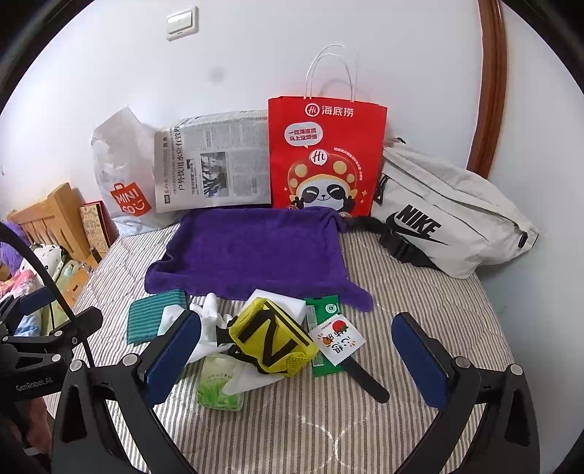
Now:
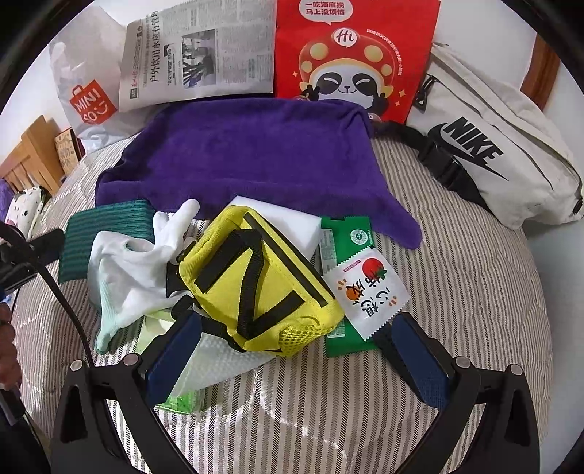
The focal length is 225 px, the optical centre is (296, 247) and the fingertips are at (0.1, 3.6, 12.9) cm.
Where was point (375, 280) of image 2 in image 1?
[340, 332]
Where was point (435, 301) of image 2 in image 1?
[384, 342]
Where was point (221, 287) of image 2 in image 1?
[253, 339]
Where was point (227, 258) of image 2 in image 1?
[257, 324]
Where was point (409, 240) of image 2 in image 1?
[365, 306]
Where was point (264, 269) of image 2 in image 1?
[276, 329]
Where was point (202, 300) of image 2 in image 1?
[243, 347]
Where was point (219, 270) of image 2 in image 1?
[252, 331]
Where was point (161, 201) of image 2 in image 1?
[199, 289]
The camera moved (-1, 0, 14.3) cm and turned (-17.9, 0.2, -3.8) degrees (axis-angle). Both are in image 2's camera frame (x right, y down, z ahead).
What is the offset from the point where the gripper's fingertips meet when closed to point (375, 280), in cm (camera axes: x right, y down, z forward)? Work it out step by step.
Match in image 1: (340, 332)
Lens distortion: small
Corrected for the turn = (340, 332) rotated by (17.9, -0.2, 3.8) degrees = (333, 260)
Parallax in x = 333 - 375 = -42 px
Pixels from centre = 333 - 296 = 37 px
Depth = (focal length × move right - pixels from centre × move ahead) / parallax = (225 × (-1) - 37 × 14.3) / (-42) = (-225 - 529.1) / (-42) = -754.1 / (-42) = 18.0 cm
Right of the camera ≈ 6.7 cm
Down from the camera ≈ 2.7 cm
Offset = (right, down, depth) - fingertips = (6.7, 2.7, 18.0) - (0.1, 3.6, 12.9) = (6.6, -0.9, 5.1) cm
Would closing now pinch that exact spot? no
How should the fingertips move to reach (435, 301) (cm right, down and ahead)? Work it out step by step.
Match in image 1: (384, 342)
Lens distortion: too large to triangulate
Depth by eye ≈ 17.9 cm
Right of the camera ≈ 13.2 cm
Down from the camera ≈ 5.1 cm
Offset = (right, down, depth) - fingertips = (13.2, 5.1, 17.9) - (0.1, 3.6, 12.9) = (13.1, 1.5, 5.0) cm
Would closing now pinch that exact spot? no
